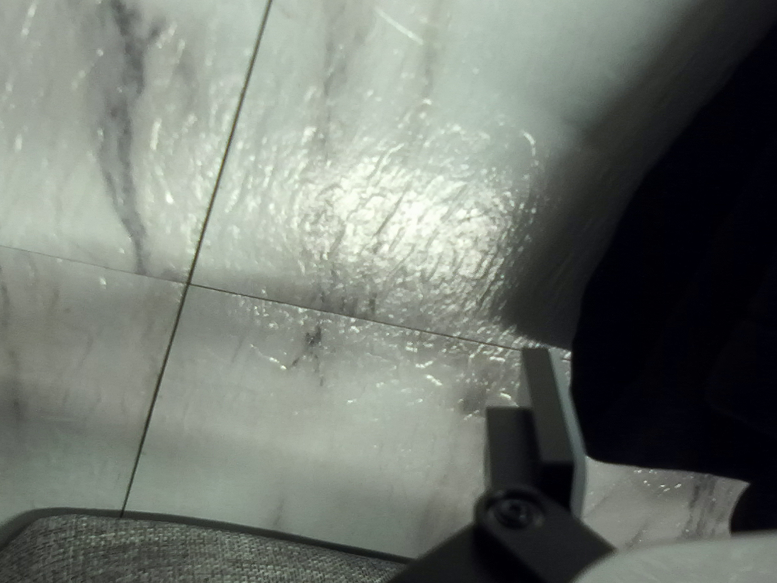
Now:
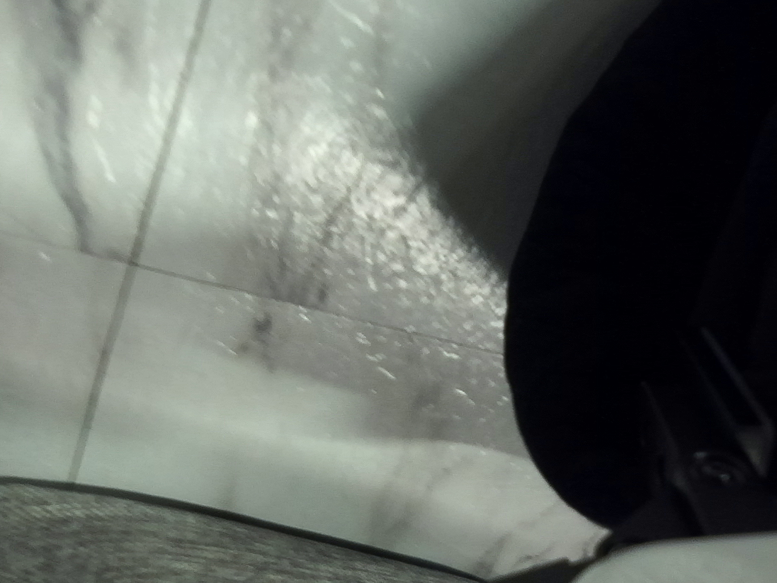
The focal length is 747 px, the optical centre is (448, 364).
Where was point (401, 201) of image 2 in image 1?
[449, 207]
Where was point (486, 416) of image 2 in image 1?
hidden
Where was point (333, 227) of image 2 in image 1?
[384, 236]
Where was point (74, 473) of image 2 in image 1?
[125, 500]
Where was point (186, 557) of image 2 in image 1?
[246, 577]
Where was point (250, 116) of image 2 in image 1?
[305, 130]
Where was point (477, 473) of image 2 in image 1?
hidden
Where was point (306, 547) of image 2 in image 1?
[357, 563]
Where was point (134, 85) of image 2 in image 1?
[194, 106]
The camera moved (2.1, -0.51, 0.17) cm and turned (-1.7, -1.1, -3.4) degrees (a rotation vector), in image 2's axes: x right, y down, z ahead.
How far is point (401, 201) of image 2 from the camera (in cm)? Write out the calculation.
Same point in image 1: (449, 207)
Lens distortion: small
Without the rotation = (449, 207) rotated by (1.7, 1.1, 3.4) degrees = (473, 184)
Shift in x = 473 − 401 = 72 px
Pixels from centre = 473 − 448 = 25 px
Depth = (focal length × move right − pixels from centre × move ahead) / shift = (747 × 2.1 − 25 × 0.17) / 72 = (1568.7 − 4.25) / 72 = 1564.45 / 72 = 21.7 cm
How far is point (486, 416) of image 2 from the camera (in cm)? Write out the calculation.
Same point in image 1: hidden, so can't triangulate
Depth by eye ≈ 29.0 cm
